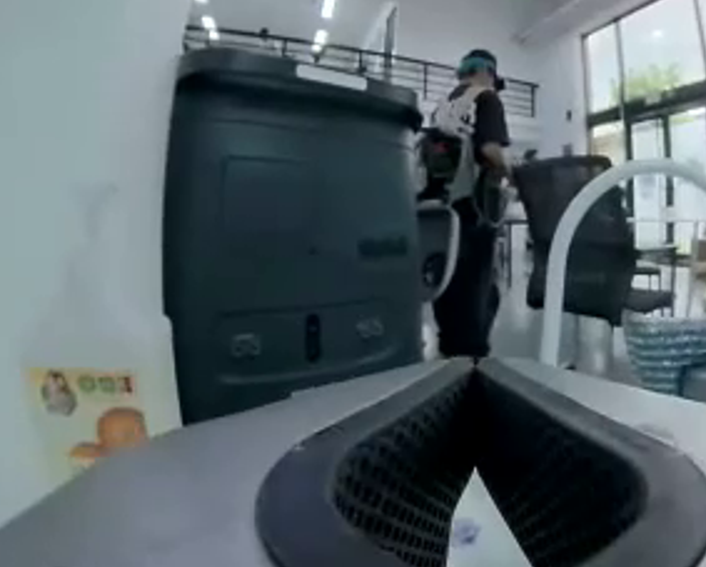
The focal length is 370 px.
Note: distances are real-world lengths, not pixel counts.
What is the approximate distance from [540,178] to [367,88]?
3.073 feet

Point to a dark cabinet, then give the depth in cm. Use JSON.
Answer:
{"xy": [295, 211], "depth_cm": 66.6}

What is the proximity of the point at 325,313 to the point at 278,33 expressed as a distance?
588.7cm

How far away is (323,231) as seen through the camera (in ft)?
2.27

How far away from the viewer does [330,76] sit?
0.59 m

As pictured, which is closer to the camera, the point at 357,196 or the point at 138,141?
the point at 138,141

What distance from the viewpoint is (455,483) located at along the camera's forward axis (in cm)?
10.8

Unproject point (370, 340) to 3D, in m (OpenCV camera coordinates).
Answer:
(0.033, 0.113, 0.773)

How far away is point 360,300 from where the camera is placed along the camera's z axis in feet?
2.45

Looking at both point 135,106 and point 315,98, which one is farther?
point 315,98

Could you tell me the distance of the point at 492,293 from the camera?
1.66 m

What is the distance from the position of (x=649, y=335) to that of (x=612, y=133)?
6.40 meters

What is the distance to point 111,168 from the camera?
36.1 centimetres

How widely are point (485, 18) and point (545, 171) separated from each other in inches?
220.87

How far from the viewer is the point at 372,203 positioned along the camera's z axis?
0.72 meters

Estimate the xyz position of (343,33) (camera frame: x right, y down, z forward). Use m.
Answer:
(-0.345, -3.789, 5.107)

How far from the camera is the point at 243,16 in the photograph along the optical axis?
4851mm

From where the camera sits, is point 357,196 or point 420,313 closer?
point 357,196
